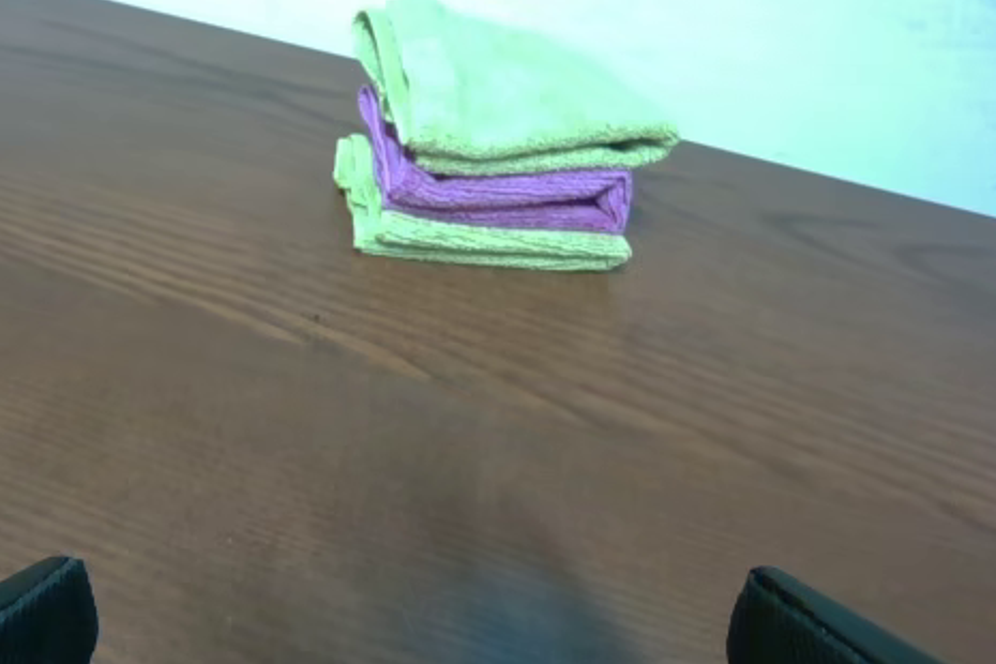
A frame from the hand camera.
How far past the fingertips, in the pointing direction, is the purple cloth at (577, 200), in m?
around 0.304 m
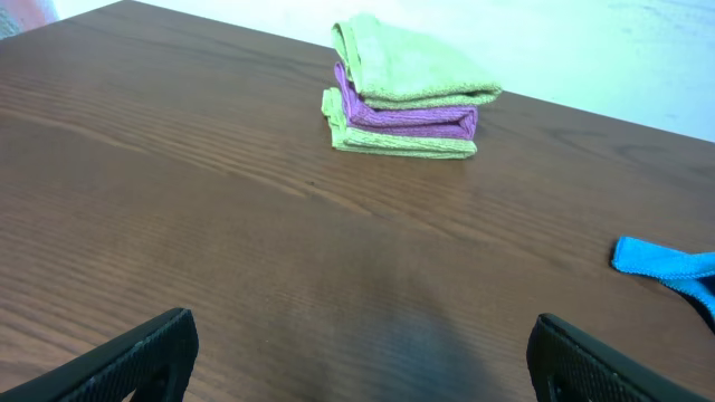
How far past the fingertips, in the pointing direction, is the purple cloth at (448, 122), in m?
around 0.304 m
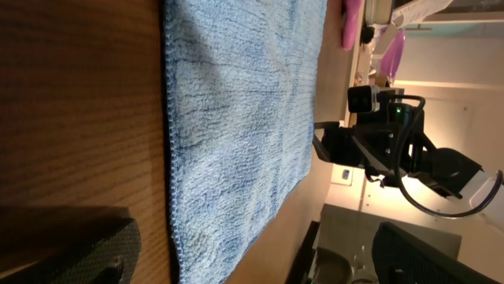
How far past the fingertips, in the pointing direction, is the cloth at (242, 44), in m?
around 0.087 m
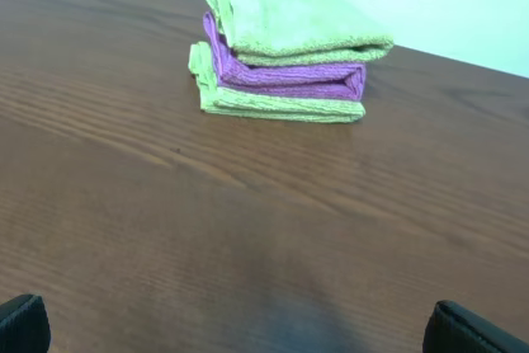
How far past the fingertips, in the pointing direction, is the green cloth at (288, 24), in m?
around 0.300 m
